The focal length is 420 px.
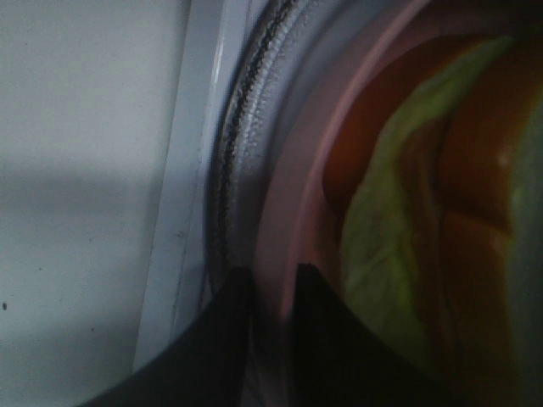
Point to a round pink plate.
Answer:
(284, 220)

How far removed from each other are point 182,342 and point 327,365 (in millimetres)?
27

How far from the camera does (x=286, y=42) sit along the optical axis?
0.141 metres

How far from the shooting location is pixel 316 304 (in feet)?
0.305

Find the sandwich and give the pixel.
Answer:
(441,213)

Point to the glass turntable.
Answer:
(233, 144)

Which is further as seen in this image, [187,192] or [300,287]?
[187,192]

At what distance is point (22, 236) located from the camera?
0.511 feet

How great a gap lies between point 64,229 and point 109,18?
82 millimetres

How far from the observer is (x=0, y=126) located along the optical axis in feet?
0.486

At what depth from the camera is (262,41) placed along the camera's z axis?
140 mm

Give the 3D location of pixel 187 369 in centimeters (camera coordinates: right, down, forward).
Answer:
(-1.4, 3.0, 7.0)

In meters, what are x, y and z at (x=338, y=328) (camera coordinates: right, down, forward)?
(0.013, 0.028, 0.084)

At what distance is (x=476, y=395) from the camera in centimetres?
11.0

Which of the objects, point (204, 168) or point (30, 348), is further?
point (30, 348)

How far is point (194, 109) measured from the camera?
0.481 feet

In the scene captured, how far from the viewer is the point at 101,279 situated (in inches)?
6.86

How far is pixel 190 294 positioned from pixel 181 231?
0.073 ft

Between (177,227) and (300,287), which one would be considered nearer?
(300,287)
